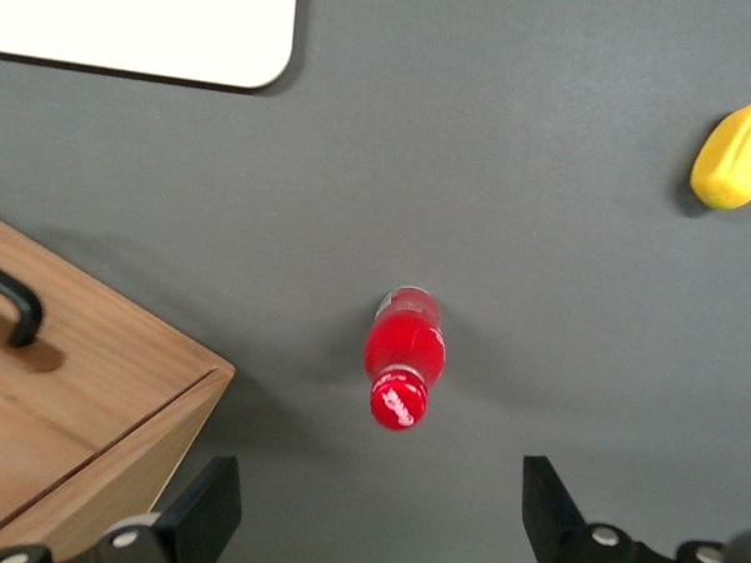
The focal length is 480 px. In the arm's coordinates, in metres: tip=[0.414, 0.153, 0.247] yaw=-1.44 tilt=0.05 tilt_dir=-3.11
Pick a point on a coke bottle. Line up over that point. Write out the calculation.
Coke bottle: pixel (402, 357)
Spot straight below the gripper: (387, 382)
Gap right in the image ≈ 0.007 m
Gap up in the image ≈ 0.001 m
Image right, in the arm's axes = (cos(yaw), sin(yaw)) = (cos(-1.44), sin(-1.44)) = (0.130, -0.991)
Image up, in the arm's axes = (-sin(yaw), cos(yaw)) = (0.991, 0.130)
Move = gap right · image right + gap up · image up = 0.007 · (0.130, -0.991) + 0.001 · (0.991, 0.130) = (0.002, -0.007) m
New position = tip + move = (0.414, 0.153) + (0.002, -0.007) = (0.416, 0.146) m
Distance to move = √(0.002² + (-0.007)²) = 0.007 m
Lined up already (within 0.02 m)? 0.007 < 0.02, so yes
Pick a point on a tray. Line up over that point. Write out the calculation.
Tray: pixel (150, 31)
Spot straight below the gripper: (387, 382)
Gap right in the image ≈ -0.185 m
Gap up in the image ≈ 0.222 m
Image right, in the arm's axes = (cos(yaw), sin(yaw)) = (cos(-1.44), sin(-1.44)) = (0.130, -0.991)
Image up, in the arm's axes = (-sin(yaw), cos(yaw)) = (0.991, 0.130)
Move = gap right · image right + gap up · image up = -0.185 · (0.130, -0.991) + 0.222 · (0.991, 0.130) = (0.196, 0.212) m
New position = tip + move = (0.414, 0.153) + (0.196, 0.212) = (0.610, 0.365) m
Distance to move = √(0.196² + 0.212²) = 0.289 m
Lined up already (within 0.02 m)? 0.289 ≥ 0.02, so no
